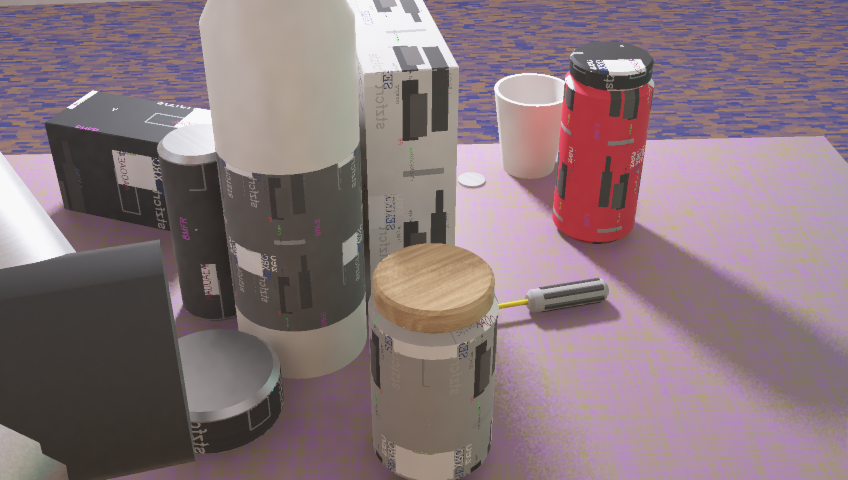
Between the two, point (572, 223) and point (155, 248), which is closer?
point (155, 248)

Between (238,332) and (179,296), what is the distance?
0.110 m

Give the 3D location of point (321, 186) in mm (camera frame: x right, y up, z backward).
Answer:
(-60, 31, -574)

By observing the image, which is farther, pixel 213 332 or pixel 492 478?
pixel 213 332

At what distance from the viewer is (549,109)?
823mm

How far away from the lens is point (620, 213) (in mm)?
764

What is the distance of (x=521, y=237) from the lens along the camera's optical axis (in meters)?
0.790

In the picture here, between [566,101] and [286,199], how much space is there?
26.1 centimetres

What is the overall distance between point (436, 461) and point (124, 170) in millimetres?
377

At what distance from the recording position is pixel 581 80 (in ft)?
2.342

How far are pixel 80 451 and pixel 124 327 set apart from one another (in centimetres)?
5.0

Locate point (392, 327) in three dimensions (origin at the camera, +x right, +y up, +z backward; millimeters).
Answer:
(-17, -46, -516)

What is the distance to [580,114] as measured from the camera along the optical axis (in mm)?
723

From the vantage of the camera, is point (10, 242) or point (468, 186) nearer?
point (10, 242)

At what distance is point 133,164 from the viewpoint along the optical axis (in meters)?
0.770

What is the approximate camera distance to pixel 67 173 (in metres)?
0.799

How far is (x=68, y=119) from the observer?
783 mm
